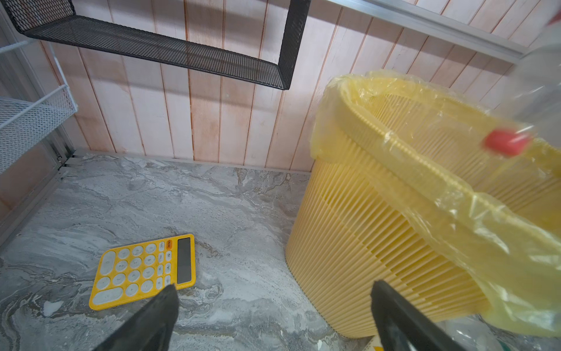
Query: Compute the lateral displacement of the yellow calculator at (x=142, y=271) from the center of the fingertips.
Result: Looks like 20.7 cm to the left.
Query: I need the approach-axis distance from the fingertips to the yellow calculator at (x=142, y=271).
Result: About 15.0 cm along the axis.
